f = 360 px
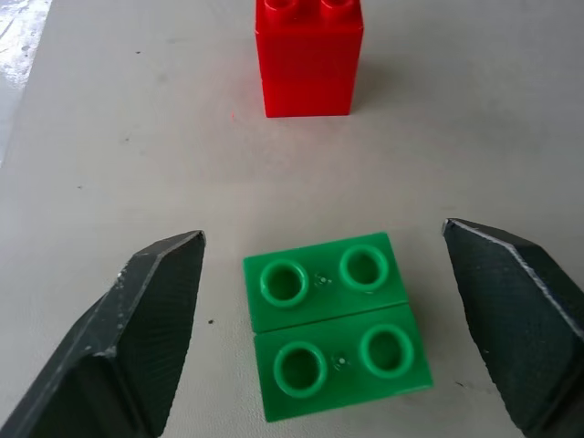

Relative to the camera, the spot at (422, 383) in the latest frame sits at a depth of 8 cm.
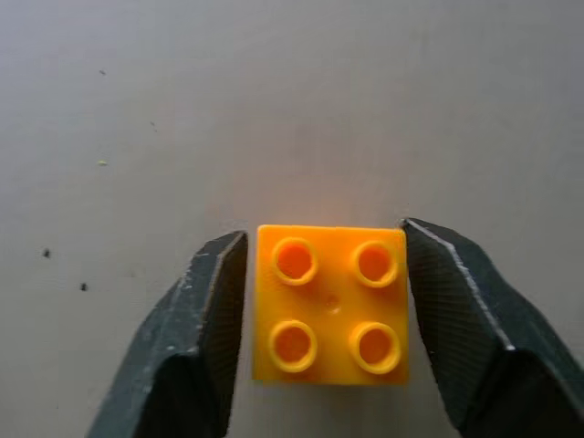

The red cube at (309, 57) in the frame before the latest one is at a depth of 11 cm.
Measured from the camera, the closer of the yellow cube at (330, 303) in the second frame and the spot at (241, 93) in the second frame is the yellow cube at (330, 303) in the second frame.
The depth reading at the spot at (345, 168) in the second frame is 12 cm.
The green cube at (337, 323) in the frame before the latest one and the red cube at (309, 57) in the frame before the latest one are 8 cm apart.
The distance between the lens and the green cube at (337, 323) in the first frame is 9 cm.
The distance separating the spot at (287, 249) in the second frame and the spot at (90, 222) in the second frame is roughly 7 cm.
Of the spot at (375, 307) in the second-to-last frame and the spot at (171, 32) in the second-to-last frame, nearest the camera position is the spot at (375, 307) in the second-to-last frame.
